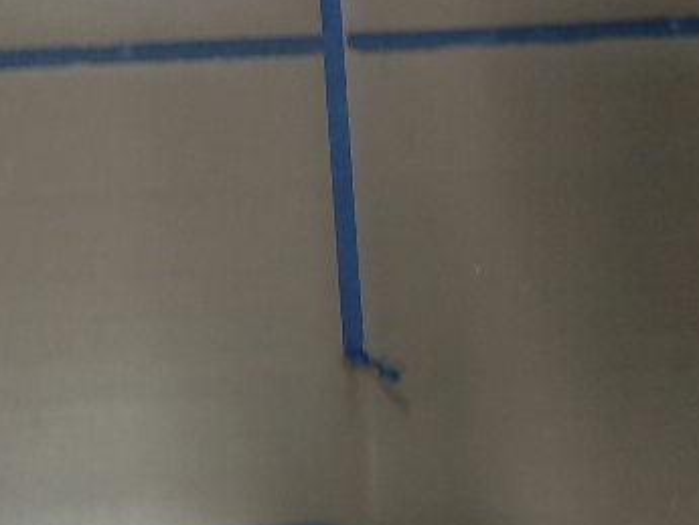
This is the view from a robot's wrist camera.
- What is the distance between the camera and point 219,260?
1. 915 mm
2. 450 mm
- 2
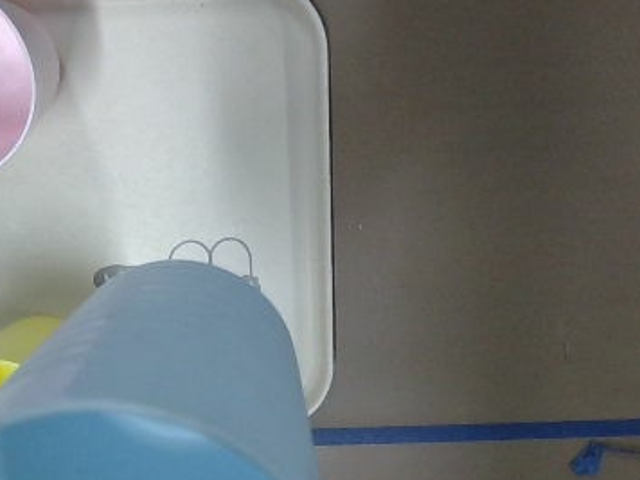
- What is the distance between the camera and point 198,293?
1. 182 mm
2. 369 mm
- 1
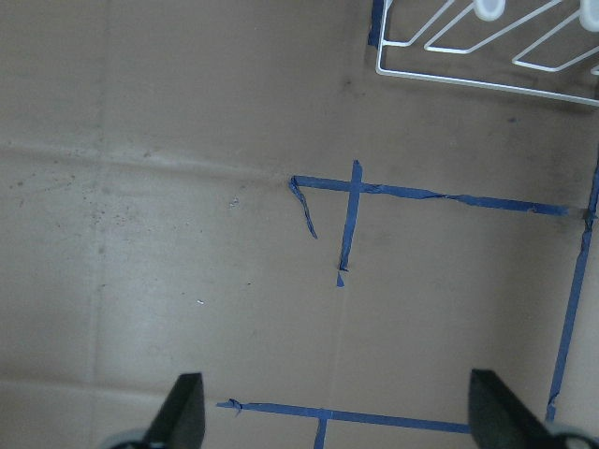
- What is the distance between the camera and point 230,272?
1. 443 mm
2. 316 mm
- 1
